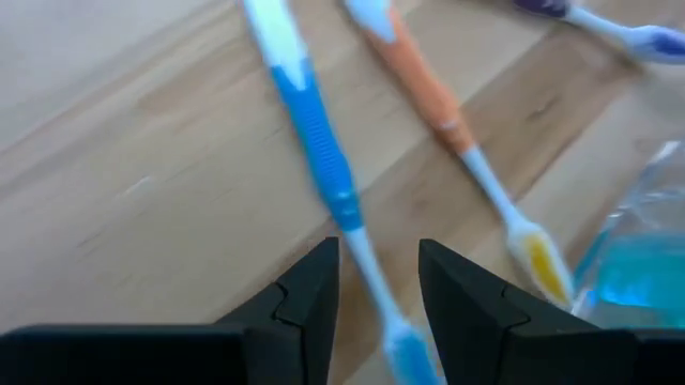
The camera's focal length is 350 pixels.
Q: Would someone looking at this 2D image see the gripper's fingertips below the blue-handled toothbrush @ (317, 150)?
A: yes
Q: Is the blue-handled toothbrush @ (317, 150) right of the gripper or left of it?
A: left
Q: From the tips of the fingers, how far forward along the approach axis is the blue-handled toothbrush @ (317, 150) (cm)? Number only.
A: 2.0
